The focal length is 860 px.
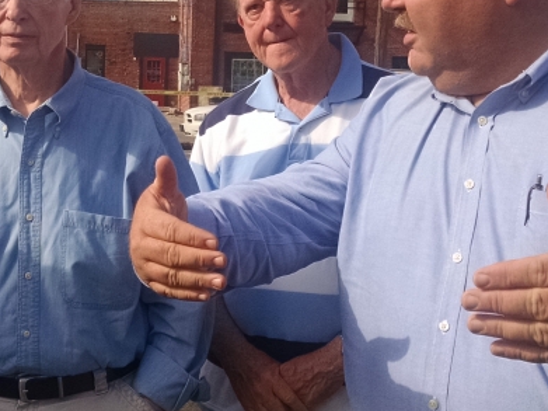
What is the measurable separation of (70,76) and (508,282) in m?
1.56

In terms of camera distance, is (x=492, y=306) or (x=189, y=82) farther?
(x=189, y=82)

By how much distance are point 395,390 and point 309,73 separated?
1.20 m

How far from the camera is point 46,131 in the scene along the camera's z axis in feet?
7.84

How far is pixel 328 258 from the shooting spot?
2513 millimetres

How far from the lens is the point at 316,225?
2.22 metres

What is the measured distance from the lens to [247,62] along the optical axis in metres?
35.7

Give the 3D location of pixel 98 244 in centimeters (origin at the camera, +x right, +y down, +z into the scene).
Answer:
(-47, 11, 231)

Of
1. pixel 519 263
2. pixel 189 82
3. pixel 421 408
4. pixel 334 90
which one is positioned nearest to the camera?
pixel 519 263

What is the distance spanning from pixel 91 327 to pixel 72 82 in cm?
72

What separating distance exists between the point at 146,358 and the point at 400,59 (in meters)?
29.2

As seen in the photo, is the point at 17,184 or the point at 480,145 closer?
the point at 480,145

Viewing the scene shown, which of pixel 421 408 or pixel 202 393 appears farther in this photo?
pixel 202 393

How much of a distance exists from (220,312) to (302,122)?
638mm

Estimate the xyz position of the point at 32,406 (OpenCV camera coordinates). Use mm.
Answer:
(-650, 543, 2300)

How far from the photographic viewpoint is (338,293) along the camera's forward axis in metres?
2.55

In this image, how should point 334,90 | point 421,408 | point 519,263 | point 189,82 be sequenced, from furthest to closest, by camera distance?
point 189,82
point 334,90
point 421,408
point 519,263

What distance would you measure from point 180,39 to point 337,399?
1379 inches

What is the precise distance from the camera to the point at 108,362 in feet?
7.65

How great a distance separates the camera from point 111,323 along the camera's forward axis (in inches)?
91.3

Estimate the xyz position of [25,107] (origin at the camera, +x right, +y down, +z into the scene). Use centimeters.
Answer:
(-73, -29, 245)

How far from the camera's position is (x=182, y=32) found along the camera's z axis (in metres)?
35.5

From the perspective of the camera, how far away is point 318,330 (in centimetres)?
255
